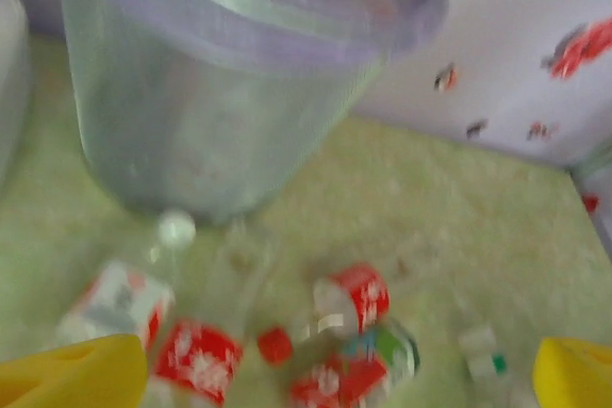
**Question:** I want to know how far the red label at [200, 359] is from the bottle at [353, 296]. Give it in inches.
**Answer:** 5.8 in.

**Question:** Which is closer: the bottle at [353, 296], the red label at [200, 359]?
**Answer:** The red label.

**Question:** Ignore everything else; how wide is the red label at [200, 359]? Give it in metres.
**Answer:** 0.056 m.

